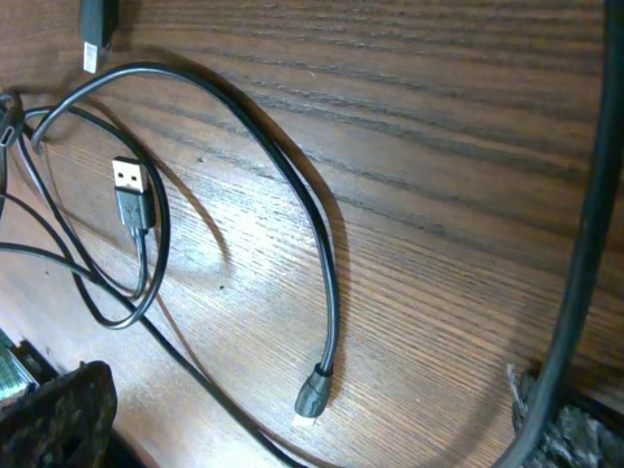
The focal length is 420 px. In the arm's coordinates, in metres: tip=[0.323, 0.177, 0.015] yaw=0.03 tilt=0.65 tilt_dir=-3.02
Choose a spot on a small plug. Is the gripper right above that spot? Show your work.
Small plug: at (313, 395)
Going straight down, the gripper lands at: (385, 319)
Error right in the image ≈ -0.020 m
Error up in the image ≈ -0.039 m
Image right, in the arm's axes = (cos(yaw), sin(yaw)) = (cos(0.03), sin(0.03)) = (1.000, 0.030)
Image up, in the arm's axes = (-sin(yaw), cos(yaw)) = (-0.030, 1.000)
Move = error right × image right + error up × image up = -0.020 × (1.000, 0.030) + (-0.039) × (-0.030, 1.000) = (-0.019, -0.040) m
Target = tip + move = (0.323, 0.177) + (-0.019, -0.040) = (0.304, 0.137) m
Distance to move = √((-0.019)² + (-0.040)²) = 0.044 m
Lined up (within 0.02 m)? 0.044 ≥ 0.02, so no
